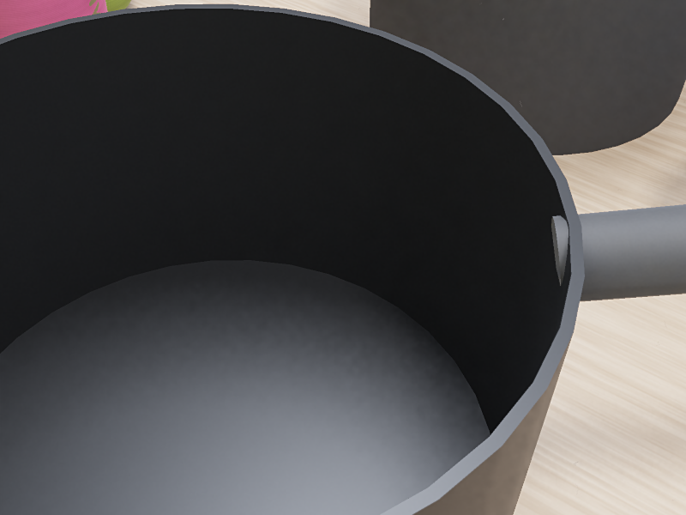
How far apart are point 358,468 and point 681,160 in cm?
22.9

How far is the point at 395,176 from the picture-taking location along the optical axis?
1.011 feet

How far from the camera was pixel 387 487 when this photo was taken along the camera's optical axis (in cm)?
29.1

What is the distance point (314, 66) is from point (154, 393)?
0.415ft

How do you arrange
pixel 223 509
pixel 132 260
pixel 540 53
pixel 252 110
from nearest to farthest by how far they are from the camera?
pixel 223 509 < pixel 252 110 < pixel 132 260 < pixel 540 53

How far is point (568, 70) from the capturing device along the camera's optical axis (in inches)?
15.32

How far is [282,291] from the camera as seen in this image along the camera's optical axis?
35.3cm

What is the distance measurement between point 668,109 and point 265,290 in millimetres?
226

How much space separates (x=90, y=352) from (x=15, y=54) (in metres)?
0.111

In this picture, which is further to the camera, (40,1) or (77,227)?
(40,1)

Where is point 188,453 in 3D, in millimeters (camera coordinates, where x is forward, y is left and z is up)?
(299, 52, -65)

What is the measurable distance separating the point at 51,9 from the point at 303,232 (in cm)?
14.4

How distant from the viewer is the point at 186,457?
29.8 cm

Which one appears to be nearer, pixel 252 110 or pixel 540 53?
pixel 252 110

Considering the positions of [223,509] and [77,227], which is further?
[77,227]

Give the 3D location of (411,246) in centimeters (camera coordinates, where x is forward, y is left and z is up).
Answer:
(32.2, -2.4, 0.4)

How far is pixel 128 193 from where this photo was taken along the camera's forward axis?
332 millimetres

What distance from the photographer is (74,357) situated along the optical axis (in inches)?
12.92

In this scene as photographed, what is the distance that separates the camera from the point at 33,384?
0.319 meters

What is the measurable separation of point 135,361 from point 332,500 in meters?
0.092

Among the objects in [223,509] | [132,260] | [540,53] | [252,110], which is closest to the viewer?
[223,509]

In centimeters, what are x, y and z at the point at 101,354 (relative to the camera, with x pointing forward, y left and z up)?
(32.9, 8.9, -3.5)

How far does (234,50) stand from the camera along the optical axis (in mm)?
300
